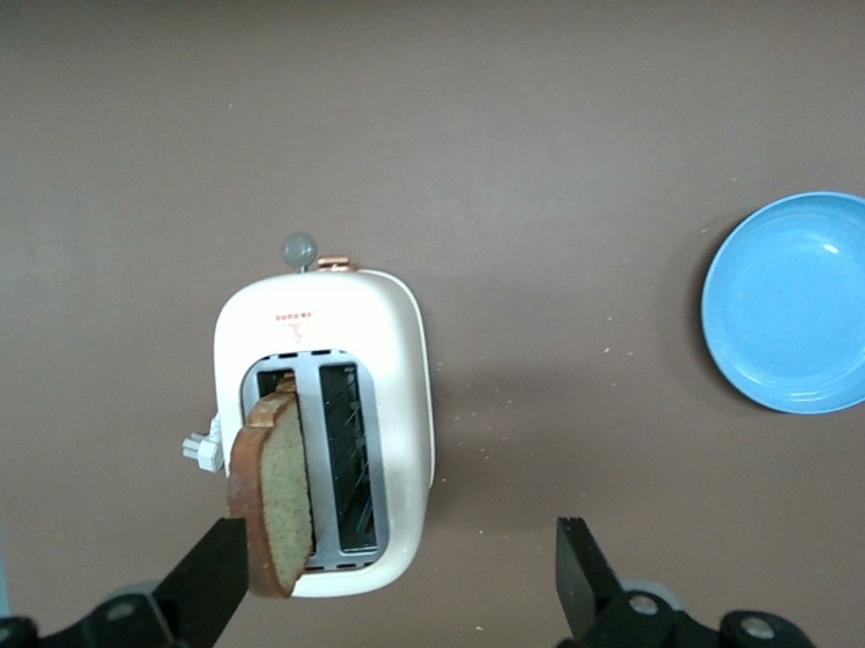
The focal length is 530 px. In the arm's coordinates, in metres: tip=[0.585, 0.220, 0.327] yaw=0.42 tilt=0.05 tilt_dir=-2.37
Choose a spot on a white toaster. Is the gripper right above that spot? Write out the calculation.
White toaster: at (393, 404)
Spot straight below the gripper: (444, 357)
Error right in the picture ≈ -0.028 m
Error up in the picture ≈ -0.005 m
Picture right, in the arm's axes = (cos(yaw), sin(yaw)) = (cos(0.42), sin(0.42)) = (0.913, 0.408)
Picture up, in the arm's axes = (-sin(yaw), cos(yaw)) = (-0.408, 0.913)
Move = error right × picture right + error up × picture up = -0.028 × (0.913, 0.408) + (-0.005) × (-0.408, 0.913) = (-0.024, -0.016) m
Goal = tip + move = (0.585, 0.220) + (-0.024, -0.016) = (0.561, 0.204) m
Distance to move = √((-0.024)² + (-0.016)²) = 0.029 m
Lined up (within 0.02 m)? 0.029 ≥ 0.02, so no
